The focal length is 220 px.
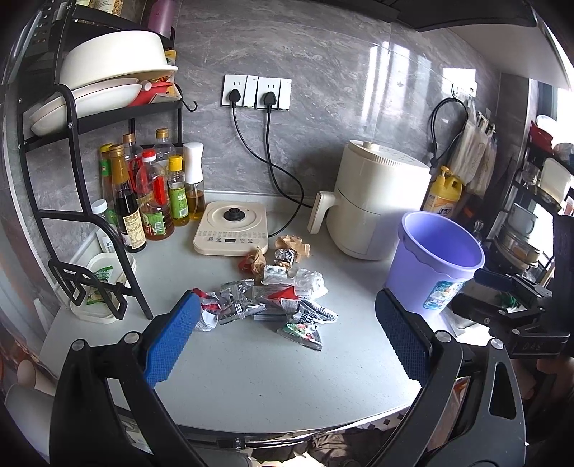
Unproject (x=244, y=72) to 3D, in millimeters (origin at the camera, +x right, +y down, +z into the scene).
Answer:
(-107, -400, 448)

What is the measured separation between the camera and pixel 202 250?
1.464 feet

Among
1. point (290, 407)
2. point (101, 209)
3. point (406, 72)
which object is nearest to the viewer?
point (290, 407)

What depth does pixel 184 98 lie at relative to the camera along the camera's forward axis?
46.3cm

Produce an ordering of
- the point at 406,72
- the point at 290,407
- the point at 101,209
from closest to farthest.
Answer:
1. the point at 290,407
2. the point at 101,209
3. the point at 406,72

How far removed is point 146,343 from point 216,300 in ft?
0.842

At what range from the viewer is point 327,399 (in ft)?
0.794

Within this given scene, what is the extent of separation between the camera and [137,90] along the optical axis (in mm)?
219

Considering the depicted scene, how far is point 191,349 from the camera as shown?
282 mm

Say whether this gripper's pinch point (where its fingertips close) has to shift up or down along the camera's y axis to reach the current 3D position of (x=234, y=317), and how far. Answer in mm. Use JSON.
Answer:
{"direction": "down", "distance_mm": 99}

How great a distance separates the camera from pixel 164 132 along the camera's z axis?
44.5 centimetres

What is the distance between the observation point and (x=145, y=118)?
465mm

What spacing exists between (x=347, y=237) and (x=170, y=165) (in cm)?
45.3

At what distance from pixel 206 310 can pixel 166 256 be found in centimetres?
21.8

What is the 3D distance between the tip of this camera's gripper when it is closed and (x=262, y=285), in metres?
0.299

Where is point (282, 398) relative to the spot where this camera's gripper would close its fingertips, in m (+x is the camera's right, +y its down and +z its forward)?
(-0.005, 0.197, 0.110)

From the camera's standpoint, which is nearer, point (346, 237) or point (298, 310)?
point (298, 310)

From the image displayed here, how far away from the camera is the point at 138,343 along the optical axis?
61 mm

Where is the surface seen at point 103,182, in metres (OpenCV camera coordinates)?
(-0.410, -0.108, 0.361)

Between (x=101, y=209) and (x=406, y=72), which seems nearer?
(x=101, y=209)

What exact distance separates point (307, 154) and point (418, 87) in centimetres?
42.8

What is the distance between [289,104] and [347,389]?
2.046 ft

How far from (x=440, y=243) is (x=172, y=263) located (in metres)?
0.600

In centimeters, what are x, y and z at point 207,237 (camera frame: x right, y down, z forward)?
(-17.8, 1.6, 47.9)

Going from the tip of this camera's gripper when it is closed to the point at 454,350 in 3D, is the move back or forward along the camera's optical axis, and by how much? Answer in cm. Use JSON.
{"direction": "back", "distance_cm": 7.6}

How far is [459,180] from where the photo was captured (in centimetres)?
59.2

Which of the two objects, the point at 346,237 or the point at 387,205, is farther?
the point at 346,237
